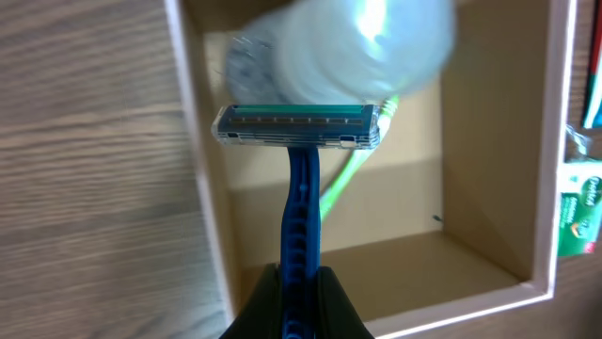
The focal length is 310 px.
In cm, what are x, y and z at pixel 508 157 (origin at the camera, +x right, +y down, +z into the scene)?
(13.4, -0.8, 19.7)

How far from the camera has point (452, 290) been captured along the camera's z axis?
20.2cm

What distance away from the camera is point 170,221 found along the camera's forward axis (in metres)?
0.233

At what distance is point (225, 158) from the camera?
9.07 inches

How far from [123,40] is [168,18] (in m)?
0.034

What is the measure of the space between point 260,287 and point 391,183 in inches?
8.03

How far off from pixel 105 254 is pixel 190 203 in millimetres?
74

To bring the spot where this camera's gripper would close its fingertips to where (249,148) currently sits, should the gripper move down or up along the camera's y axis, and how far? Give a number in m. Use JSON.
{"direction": "up", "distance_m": 0.051}

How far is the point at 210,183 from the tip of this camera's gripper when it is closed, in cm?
7.2

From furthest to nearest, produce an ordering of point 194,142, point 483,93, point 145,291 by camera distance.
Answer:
point 145,291
point 483,93
point 194,142

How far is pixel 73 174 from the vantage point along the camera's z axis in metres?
0.215

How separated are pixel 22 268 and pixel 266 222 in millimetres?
180

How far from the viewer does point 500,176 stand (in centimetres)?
20.6

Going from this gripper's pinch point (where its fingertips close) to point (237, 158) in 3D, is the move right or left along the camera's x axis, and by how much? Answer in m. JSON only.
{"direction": "left", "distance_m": 0.048}

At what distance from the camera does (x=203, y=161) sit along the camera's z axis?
137mm

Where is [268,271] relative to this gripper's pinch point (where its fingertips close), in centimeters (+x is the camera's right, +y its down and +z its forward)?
(-0.9, -0.5, -0.9)

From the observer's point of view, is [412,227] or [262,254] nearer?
[262,254]

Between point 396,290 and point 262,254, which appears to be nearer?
point 396,290

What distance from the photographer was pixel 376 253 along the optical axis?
0.256m

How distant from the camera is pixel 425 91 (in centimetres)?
25.0

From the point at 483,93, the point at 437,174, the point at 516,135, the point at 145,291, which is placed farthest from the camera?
the point at 437,174

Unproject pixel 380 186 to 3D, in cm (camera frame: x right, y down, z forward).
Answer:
(6.6, 1.4, 25.8)

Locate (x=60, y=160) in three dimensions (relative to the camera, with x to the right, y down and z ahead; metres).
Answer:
(-0.169, -0.007, 0.211)

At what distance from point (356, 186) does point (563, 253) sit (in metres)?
0.209

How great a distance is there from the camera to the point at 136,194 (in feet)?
0.738

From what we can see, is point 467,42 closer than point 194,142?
No

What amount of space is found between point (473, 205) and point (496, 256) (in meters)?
0.039
